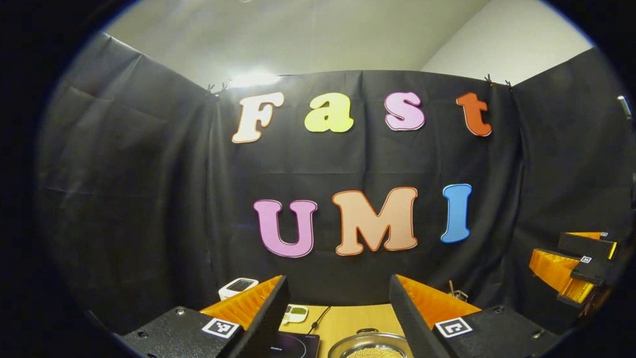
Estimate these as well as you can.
> Estimate the distance between the camera and the surface at x=216, y=271.
0.909 m
> How far back from the lens is the surface at x=345, y=235?
0.831 m
> How far is the surface at x=254, y=99 from where the picture was taken?
0.989 m
> So how far away from us is the surface at x=408, y=67 in this picture?
1.732 m
